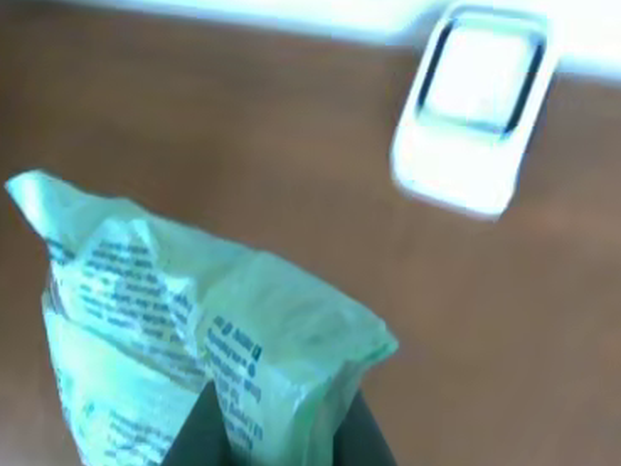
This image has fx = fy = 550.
depth at the scanner at (x=477, y=103): 387 millimeters
estimated depth of the point at (x=266, y=234): 477 millimeters
real distance the point at (x=379, y=266) to the point at (x=113, y=128): 335 millimeters
farther one between the point at (x=56, y=76) and the point at (x=482, y=439): the point at (x=56, y=76)
